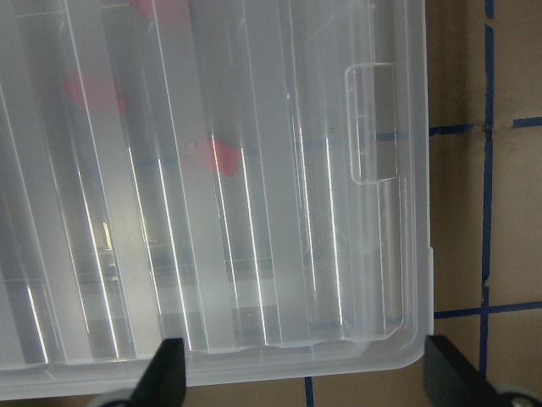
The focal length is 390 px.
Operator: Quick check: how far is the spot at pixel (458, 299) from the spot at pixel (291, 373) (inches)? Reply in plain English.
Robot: distance from the spot at pixel (458, 299) to the spot at pixel (291, 373) is roughly 11.0in
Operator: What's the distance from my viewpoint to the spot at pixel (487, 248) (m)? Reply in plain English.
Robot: The spot at pixel (487, 248) is at a depth of 0.496m.
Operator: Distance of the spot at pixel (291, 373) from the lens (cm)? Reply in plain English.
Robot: Measured from the camera, the spot at pixel (291, 373) is 34.8cm away.
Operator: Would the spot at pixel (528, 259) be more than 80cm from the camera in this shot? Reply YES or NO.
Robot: NO.
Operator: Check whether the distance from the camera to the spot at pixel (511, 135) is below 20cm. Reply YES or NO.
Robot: NO.
